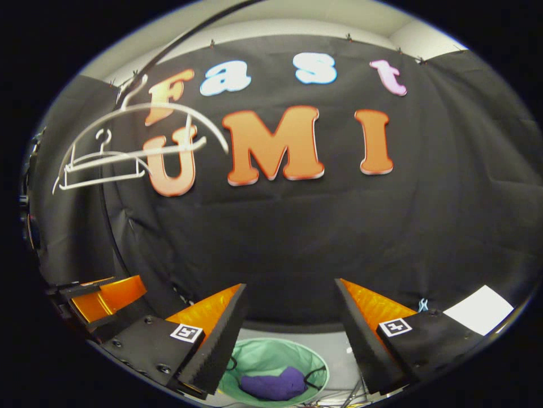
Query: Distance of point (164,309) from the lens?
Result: Somewhere near 76.9 centimeters.
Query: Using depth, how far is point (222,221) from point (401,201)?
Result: Estimated: 79.5 centimeters.
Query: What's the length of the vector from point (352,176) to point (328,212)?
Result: Best guess: 19.2 centimeters.
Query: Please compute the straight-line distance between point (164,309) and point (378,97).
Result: Roughly 169.3 centimeters in a straight line.
